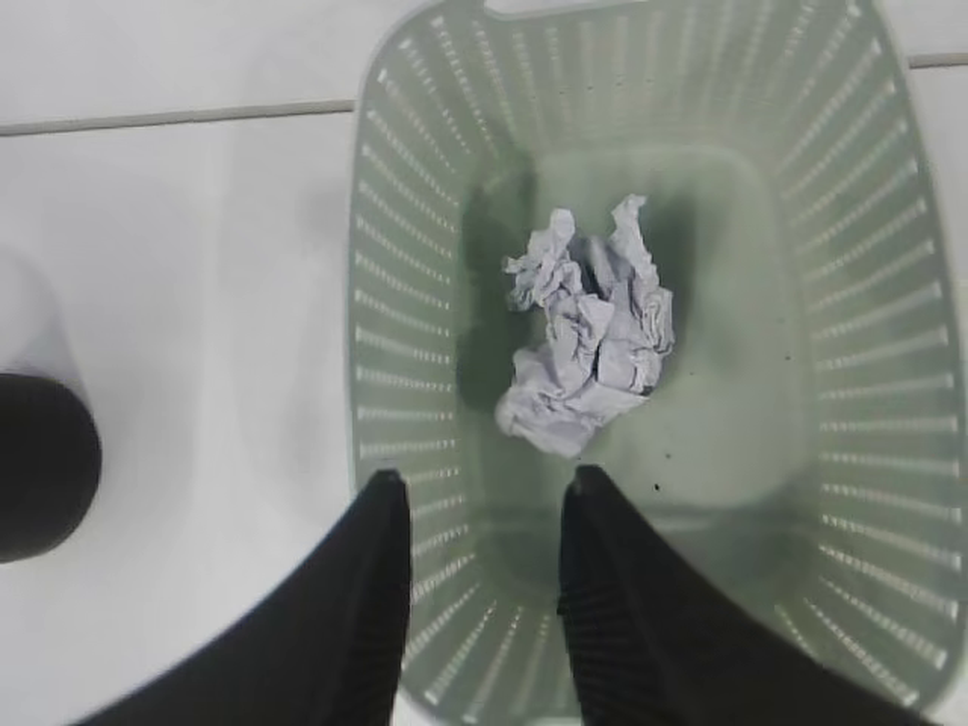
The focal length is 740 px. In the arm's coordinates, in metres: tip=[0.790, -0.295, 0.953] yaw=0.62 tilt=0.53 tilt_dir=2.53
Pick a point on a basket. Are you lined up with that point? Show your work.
Basket: pixel (410, 273)
Going straight down, the gripper lands at: (547, 433)
Gap right in the image ≈ -0.046 m
Gap up in the image ≈ 0.056 m
Image right, in the arm's axes = (cos(yaw), sin(yaw)) = (cos(0.62), sin(0.62)) = (0.814, 0.581)
Image up, in the arm's axes = (-sin(yaw), cos(yaw)) = (-0.581, 0.814)
Move = gap right × image right + gap up × image up = -0.046 × (0.814, 0.581) + 0.056 × (-0.581, 0.814) = (-0.070, 0.019) m
New position = tip + move = (0.790, -0.295) + (-0.070, 0.019) = (0.720, -0.276) m
Distance to move = √((-0.070)² + 0.019²) = 0.073 m
Lined up (within 0.02 m)? 0.073 ≥ 0.02, so no
